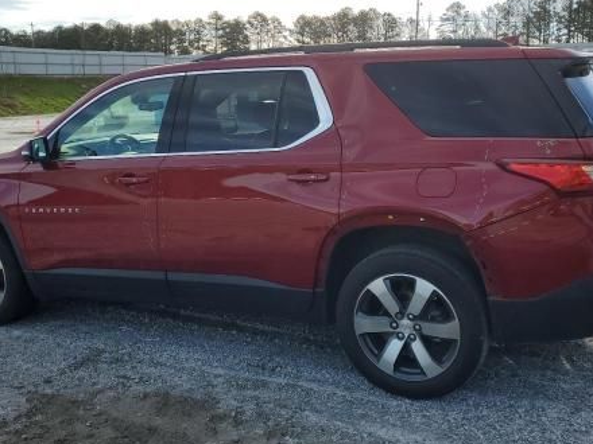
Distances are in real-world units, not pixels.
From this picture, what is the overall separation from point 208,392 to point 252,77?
1.84m

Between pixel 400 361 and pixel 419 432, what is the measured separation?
18.7 inches

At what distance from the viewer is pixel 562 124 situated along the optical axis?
348 centimetres

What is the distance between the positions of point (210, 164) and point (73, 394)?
1518 millimetres

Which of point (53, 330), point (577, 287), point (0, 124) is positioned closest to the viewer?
point (577, 287)

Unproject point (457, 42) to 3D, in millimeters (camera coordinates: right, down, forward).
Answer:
(892, -997, 3986)

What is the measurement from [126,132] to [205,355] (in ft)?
5.11

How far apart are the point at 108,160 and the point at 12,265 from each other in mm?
1162

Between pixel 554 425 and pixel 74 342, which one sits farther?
pixel 74 342

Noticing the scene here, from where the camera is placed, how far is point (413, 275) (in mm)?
3726

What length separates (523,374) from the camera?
412 cm

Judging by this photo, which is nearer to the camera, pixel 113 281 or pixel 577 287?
pixel 577 287

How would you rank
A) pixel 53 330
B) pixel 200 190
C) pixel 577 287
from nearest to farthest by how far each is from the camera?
1. pixel 577 287
2. pixel 200 190
3. pixel 53 330

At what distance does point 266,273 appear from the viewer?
4.18 m

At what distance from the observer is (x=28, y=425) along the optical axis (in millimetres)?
3668

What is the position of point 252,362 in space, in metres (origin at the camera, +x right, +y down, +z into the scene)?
(-0.27, 0.86, 4.40)

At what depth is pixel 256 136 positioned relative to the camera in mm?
4181

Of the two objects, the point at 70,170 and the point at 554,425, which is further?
the point at 70,170

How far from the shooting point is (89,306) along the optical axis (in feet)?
18.6

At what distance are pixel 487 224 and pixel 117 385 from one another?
2.25 metres

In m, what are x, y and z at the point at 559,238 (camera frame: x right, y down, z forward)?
(1.26, 0.08, 3.45)

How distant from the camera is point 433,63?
150 inches

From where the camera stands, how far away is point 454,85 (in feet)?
12.2
